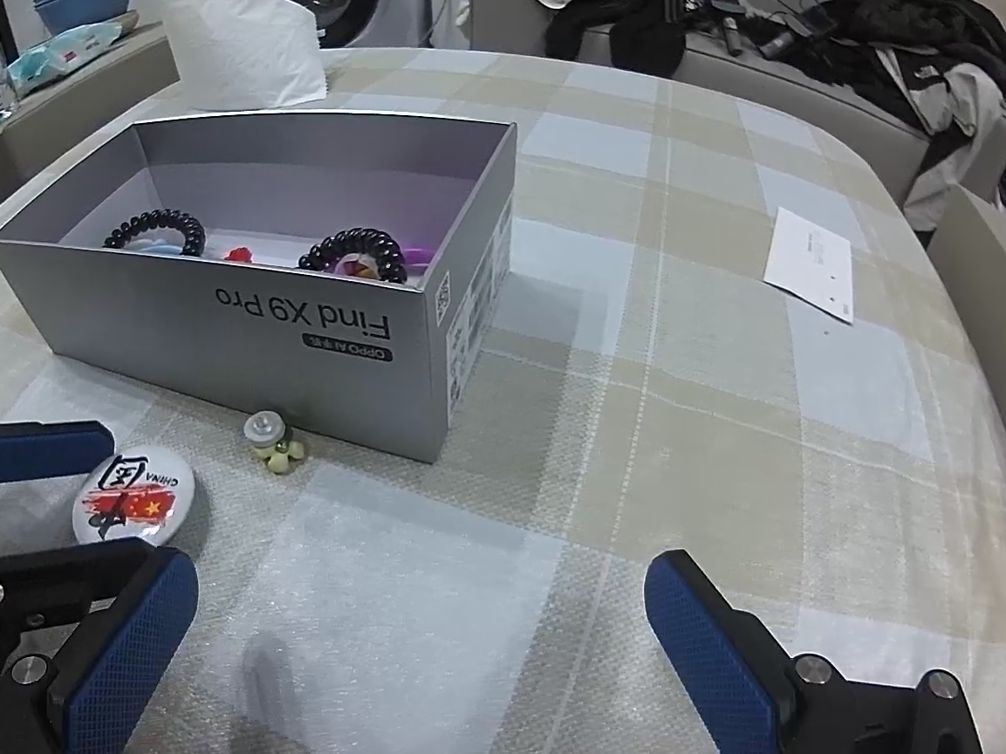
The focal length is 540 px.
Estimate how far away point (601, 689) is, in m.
0.11
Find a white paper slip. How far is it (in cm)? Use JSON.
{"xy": [808, 261], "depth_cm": 21.4}
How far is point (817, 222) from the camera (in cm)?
24.0
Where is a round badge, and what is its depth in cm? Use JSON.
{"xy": [139, 493], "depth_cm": 14.0}
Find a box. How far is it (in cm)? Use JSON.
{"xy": [372, 363], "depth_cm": 12.8}
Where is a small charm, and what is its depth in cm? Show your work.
Pixel: (265, 430)
Edge pixels: (251, 415), (292, 465)
Size in the image = √((292 − 251)² + (465 − 415)²) = 65 px
Physical size ≈ 2.0 cm
Distance = focal length × physical size / size in the image = 540 × 2.0 / 65 = 16.6 cm
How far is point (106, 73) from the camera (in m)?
0.42
